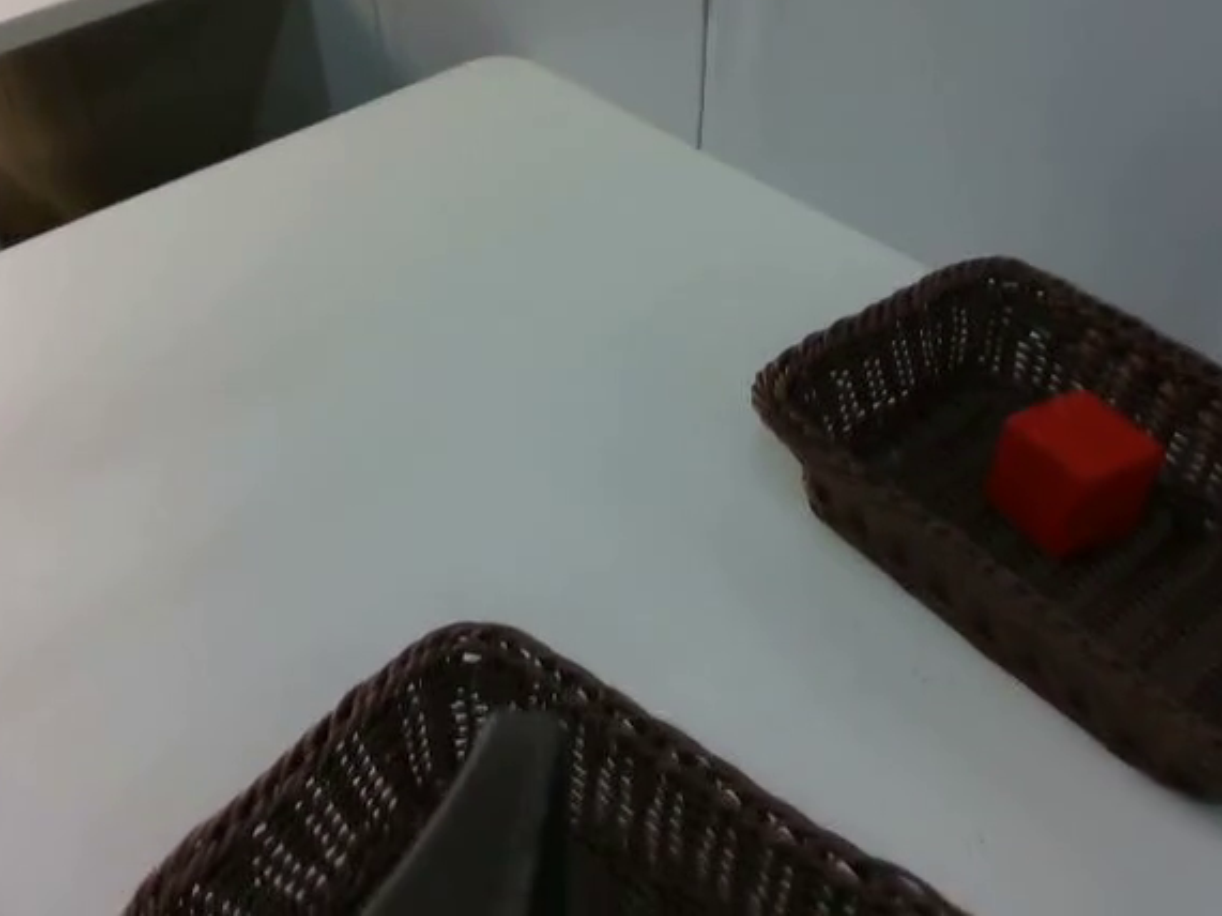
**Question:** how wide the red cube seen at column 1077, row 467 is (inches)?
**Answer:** About 3 in, judging by the image.

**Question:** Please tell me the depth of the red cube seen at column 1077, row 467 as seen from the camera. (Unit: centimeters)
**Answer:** Looks like 57 cm.

